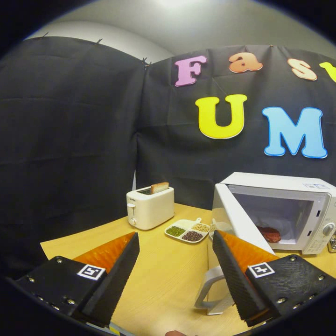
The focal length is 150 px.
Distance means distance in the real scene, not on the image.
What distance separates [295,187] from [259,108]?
22.88 inches

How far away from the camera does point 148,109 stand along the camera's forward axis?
1010mm

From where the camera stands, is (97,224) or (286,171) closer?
(286,171)

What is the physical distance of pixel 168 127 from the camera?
37.44 inches

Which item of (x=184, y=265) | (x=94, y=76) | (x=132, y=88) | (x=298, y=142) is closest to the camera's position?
(x=184, y=265)

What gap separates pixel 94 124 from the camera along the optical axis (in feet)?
2.621

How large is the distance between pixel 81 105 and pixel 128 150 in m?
0.470

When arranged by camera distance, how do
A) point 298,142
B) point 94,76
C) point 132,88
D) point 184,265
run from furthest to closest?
point 132,88 > point 94,76 > point 298,142 > point 184,265

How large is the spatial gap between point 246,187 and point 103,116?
0.876 meters

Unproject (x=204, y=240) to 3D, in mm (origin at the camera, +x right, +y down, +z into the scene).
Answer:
(122, 283, 452)

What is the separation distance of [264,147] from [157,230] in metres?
0.684

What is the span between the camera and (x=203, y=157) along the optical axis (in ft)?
2.788

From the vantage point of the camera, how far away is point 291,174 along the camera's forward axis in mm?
574

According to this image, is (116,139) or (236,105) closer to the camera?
(236,105)

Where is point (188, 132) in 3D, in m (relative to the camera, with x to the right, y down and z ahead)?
(0.123, -0.247, 0.891)

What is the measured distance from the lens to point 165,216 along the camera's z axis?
613 mm

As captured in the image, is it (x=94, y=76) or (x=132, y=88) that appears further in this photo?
(x=132, y=88)

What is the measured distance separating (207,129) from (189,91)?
0.349 m

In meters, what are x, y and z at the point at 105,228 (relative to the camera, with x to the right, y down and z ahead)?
(-0.270, 0.289, 0.567)

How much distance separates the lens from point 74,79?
24.59 inches

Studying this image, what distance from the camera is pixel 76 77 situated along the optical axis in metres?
0.632

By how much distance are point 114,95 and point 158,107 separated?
12.61 inches

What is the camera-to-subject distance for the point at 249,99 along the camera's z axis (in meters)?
0.698
